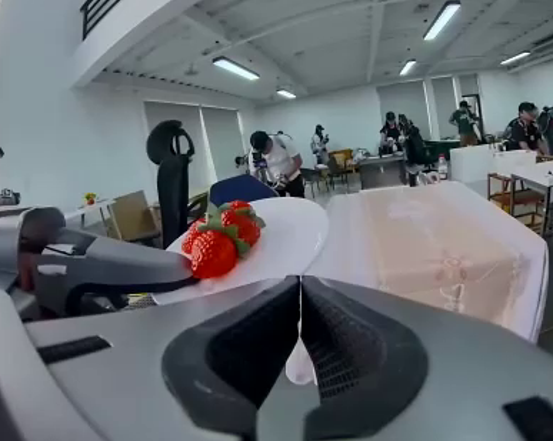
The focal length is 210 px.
- Depth comparison between the surface at (476, 137) and the surface at (469, 7): which is farther?
= surface at (476, 137)
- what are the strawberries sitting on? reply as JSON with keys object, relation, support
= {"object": "strawberries", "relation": "on", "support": "white plate"}
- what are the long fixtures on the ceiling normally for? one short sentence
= They light up the room.
- Please tell me whether the surface at (440, 229) or the surface at (120, 119) is farther from the camera.
= surface at (120, 119)
- Which one's nearer, the surface at (152, 49) or the plate seen at (285, 229)?
= plate seen at (285, 229)
- In terms of distance to the camera, which is greater: the surface at (455, 73) or the surface at (142, 7)?
= surface at (455, 73)
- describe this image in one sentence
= A gripper with black fingertips is in front of a table with red strawberries on a white plate, in a bright room where several people are working in the background.
